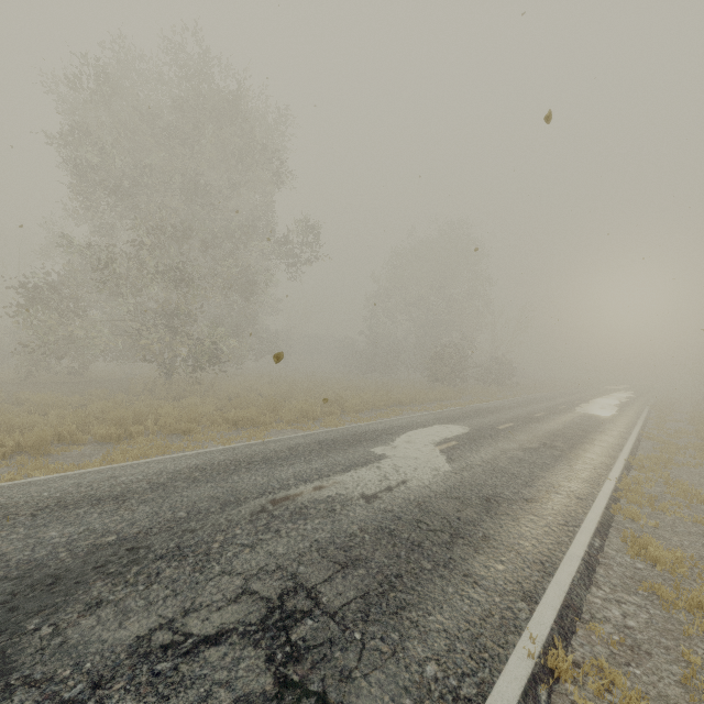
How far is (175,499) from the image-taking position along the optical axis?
5379 mm

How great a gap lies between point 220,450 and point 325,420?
5592mm

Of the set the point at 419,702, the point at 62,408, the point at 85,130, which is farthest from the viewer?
the point at 85,130

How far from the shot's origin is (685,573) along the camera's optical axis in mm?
4789

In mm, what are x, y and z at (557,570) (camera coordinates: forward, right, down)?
(4383, 2554, 2719)

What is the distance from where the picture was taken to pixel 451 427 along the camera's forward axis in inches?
492

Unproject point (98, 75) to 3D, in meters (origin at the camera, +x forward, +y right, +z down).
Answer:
(13.87, -9.99, -10.90)

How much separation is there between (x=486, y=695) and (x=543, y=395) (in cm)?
2999

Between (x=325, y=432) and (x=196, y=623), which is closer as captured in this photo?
(x=196, y=623)

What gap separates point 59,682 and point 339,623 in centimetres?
207

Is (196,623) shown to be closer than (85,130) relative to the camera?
Yes

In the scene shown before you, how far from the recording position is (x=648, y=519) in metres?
6.42

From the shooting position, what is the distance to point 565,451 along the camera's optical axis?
10.2 m

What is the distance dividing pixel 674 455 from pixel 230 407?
15.6 meters

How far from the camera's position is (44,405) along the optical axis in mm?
12383

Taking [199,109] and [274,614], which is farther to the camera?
[199,109]

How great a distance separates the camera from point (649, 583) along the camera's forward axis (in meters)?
4.38

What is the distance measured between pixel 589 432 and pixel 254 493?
13.1 m

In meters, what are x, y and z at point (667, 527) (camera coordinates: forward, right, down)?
(6.18, 5.54, 3.08)

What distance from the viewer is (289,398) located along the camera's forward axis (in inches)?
773

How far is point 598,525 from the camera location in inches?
228

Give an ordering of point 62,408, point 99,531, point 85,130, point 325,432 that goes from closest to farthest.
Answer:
point 99,531
point 325,432
point 62,408
point 85,130

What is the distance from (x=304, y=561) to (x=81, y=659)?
80.3 inches
